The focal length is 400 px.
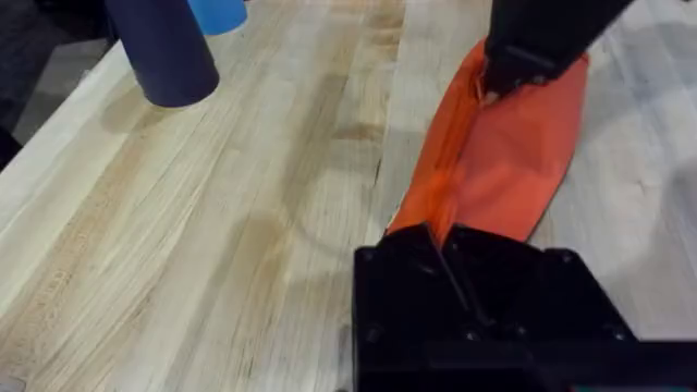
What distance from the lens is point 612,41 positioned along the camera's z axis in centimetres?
43.1

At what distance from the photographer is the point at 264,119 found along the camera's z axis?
0.370 m

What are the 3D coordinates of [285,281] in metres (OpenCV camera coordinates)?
(-0.041, 0.056, 0.275)

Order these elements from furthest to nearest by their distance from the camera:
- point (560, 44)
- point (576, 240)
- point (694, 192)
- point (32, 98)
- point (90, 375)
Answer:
point (32, 98), point (694, 192), point (576, 240), point (90, 375), point (560, 44)

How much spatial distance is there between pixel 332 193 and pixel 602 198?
0.697 ft

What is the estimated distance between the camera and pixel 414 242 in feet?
0.457

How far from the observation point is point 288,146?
1.145 ft

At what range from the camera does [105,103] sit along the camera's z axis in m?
0.388

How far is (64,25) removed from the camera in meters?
1.842

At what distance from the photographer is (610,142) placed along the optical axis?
1.134ft

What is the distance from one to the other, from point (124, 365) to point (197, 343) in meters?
0.044

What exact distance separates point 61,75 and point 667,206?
197.5 cm

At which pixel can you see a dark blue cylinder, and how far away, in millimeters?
[164,49], 341 millimeters

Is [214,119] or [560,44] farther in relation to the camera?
[214,119]

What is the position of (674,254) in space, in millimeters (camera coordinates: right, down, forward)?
(234, 39, 282)

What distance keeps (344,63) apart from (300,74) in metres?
0.049

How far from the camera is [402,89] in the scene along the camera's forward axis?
0.390 m

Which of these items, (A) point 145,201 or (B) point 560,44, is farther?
(A) point 145,201
